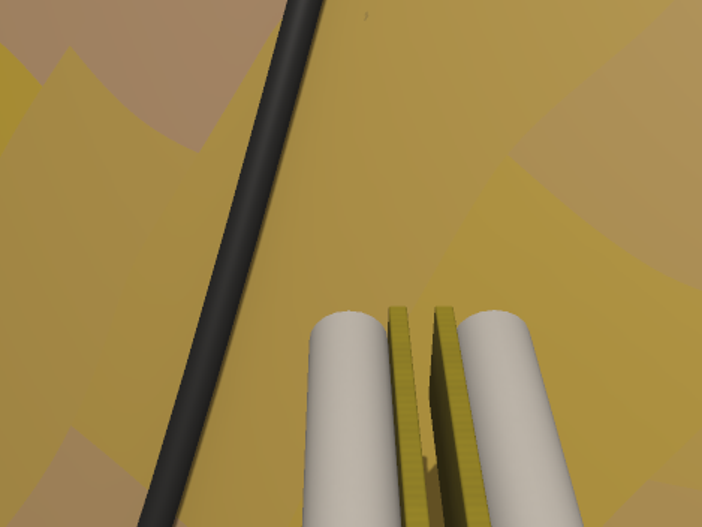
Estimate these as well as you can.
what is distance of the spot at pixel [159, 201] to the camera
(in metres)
0.176

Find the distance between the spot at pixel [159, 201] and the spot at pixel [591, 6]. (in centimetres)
8.9

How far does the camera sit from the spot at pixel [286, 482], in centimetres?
16.2

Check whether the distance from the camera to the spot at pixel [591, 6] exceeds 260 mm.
no

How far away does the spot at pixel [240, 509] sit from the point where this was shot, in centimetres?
16.6

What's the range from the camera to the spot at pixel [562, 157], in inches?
5.8

